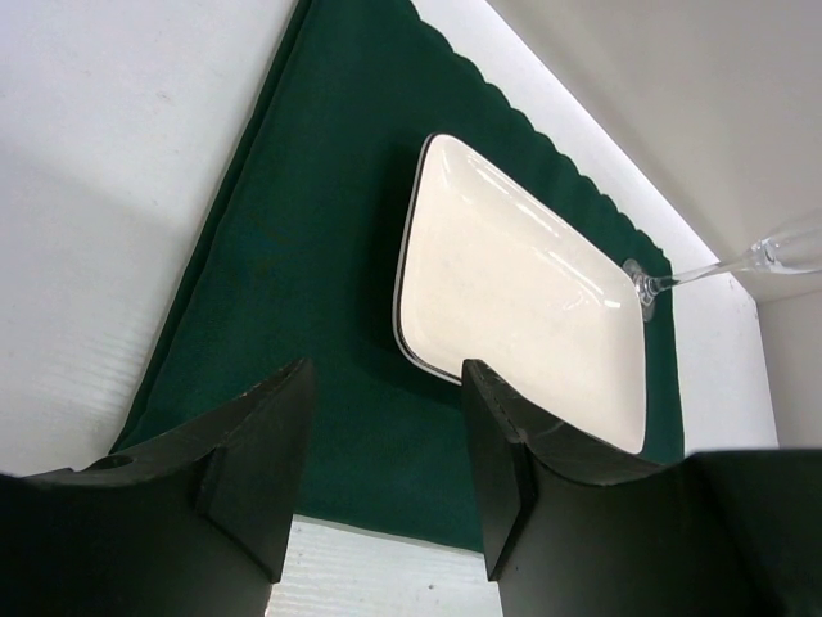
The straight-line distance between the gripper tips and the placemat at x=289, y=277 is 11.3 cm.
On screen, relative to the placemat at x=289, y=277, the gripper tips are lower.
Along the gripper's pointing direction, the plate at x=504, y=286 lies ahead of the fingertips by 14.9 cm.
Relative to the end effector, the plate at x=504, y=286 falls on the right.
